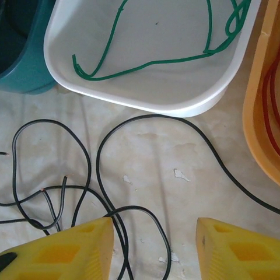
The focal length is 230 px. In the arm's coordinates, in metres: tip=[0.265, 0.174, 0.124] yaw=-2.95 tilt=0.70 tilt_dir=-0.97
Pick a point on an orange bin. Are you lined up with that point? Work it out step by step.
Orange bin: pixel (270, 146)
Where the gripper would land if lowered vertically: (196, 205)
Offset right in the image ≈ 0.062 m
Offset up in the image ≈ 0.047 m
Image right, in the arm's axes = (cos(yaw), sin(yaw)) = (cos(-2.95), sin(-2.95)) = (-0.982, -0.190)
Image up, in the arm's axes = (-sin(yaw), cos(yaw)) = (0.190, -0.982)
Move = offset right × image right + offset up × image up = 0.062 × (-0.982, -0.190) + 0.047 × (0.190, -0.982) = (-0.052, -0.058) m
Target = tip + move = (0.265, 0.174) + (-0.052, -0.058) = (0.213, 0.116) m
Distance to move = √((-0.052)² + (-0.058)²) = 0.078 m
Lined up (within 0.02 m)? 0.078 ≥ 0.02, so no
